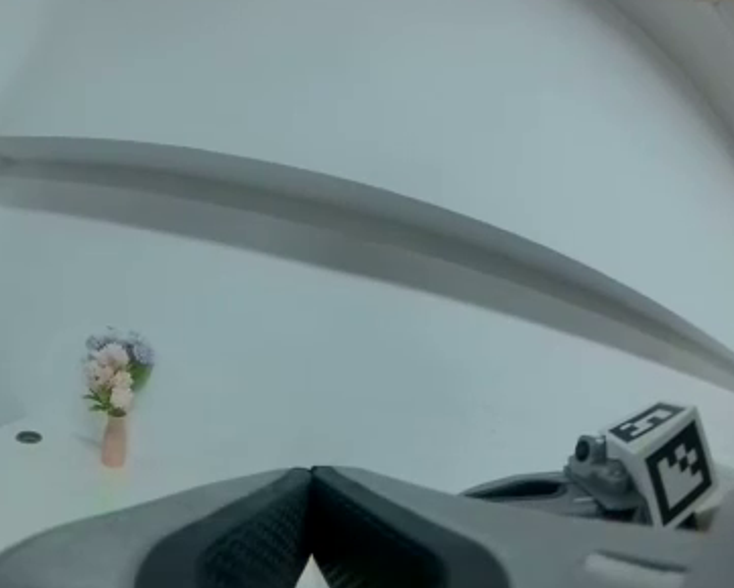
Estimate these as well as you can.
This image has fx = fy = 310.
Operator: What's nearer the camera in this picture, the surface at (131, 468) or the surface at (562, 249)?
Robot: The surface at (131, 468).
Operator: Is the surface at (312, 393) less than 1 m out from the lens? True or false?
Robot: True.
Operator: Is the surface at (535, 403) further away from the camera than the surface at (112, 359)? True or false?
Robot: True.
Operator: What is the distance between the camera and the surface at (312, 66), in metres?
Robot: 0.615 m.
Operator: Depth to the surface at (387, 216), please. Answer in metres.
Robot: 0.762 m.
